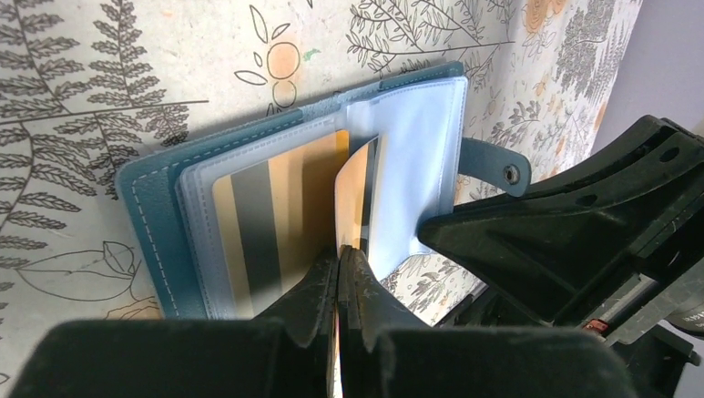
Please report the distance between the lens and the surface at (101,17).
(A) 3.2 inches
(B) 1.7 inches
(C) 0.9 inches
A
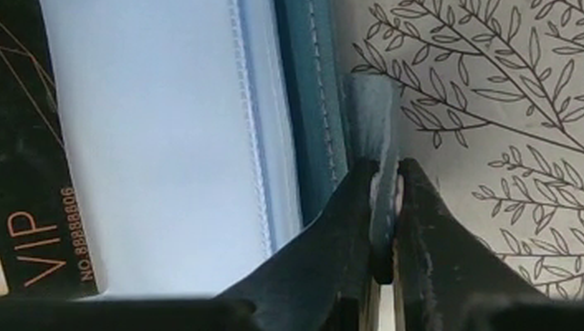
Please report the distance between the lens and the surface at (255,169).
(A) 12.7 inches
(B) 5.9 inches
B
